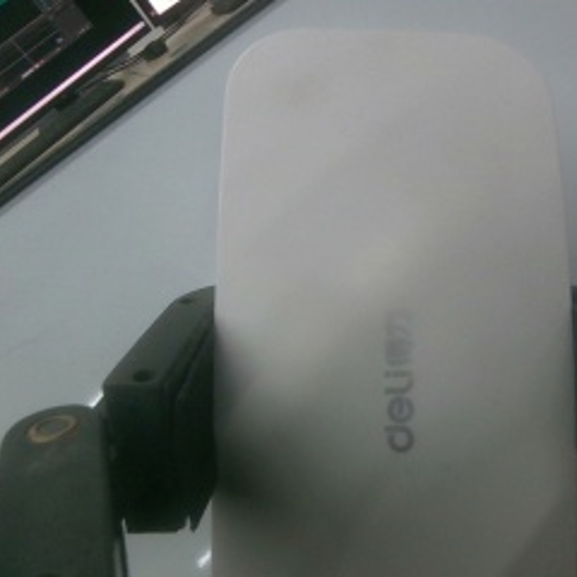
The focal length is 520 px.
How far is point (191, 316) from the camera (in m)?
0.089
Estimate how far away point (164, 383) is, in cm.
7.0
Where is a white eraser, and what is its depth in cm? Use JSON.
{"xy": [393, 357], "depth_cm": 8.7}
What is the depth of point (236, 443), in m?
0.086
